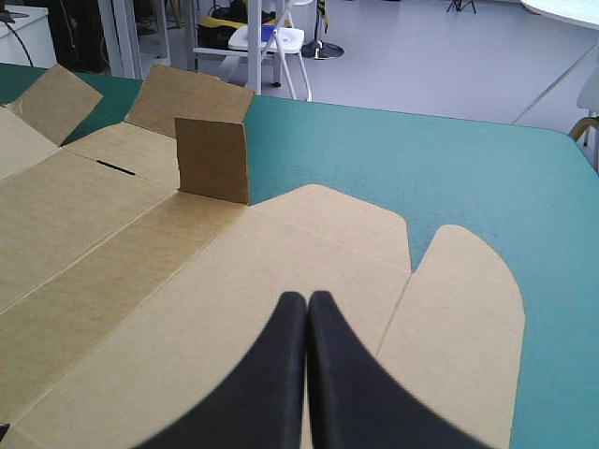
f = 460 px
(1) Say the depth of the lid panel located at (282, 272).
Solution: Its depth is about 42.9 cm.
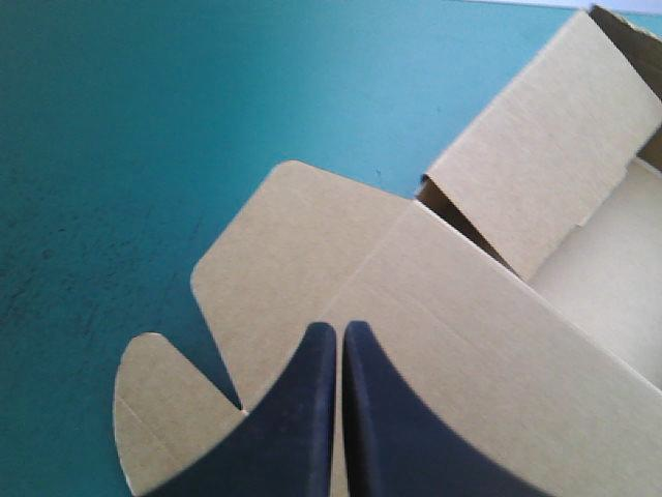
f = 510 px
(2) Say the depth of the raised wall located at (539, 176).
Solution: Its depth is about 34.5 cm.
